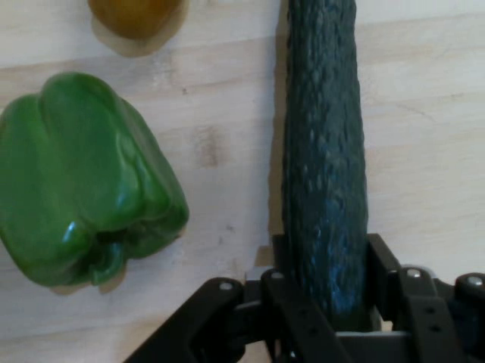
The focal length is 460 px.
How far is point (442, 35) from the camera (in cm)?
25.9
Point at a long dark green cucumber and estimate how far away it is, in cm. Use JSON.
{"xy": [325, 167], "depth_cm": 16.5}
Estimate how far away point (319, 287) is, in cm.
15.2
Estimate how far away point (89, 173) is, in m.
0.173
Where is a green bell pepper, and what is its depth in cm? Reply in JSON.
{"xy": [83, 181], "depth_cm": 17.2}
